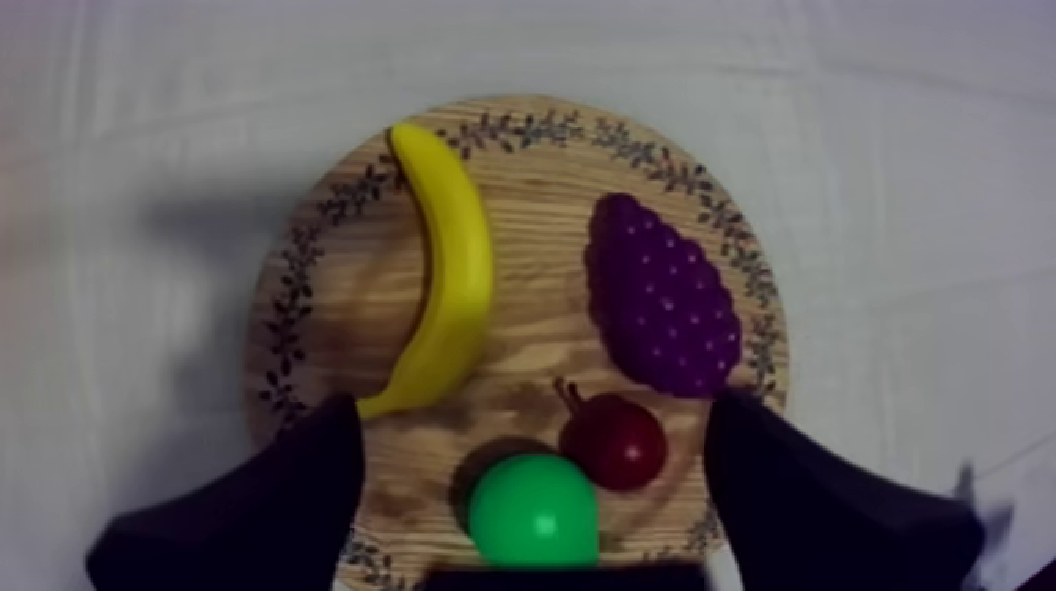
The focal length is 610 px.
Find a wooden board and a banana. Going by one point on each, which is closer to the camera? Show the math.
Wooden board: pixel (555, 153), depth ≈ 35.0 cm
Banana: pixel (437, 360), depth ≈ 31.3 cm
Depths: 31.3 < 35.0
Answer: banana
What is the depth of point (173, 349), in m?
0.32
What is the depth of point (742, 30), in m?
0.40
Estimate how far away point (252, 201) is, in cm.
32.8
